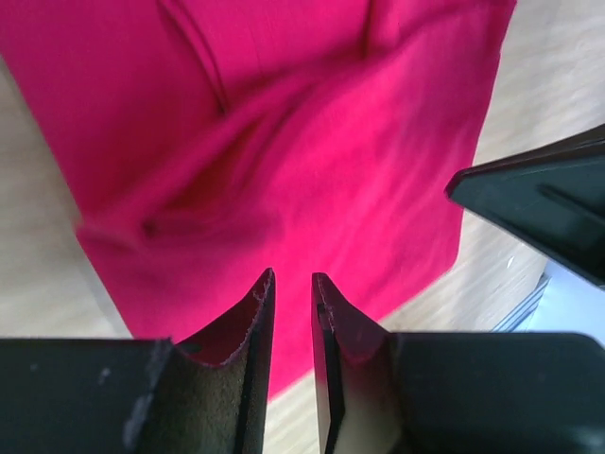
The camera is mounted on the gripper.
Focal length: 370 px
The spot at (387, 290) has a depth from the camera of 0.251m.
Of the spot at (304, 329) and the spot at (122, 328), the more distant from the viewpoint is the spot at (304, 329).
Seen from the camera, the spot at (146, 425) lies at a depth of 0.030m.
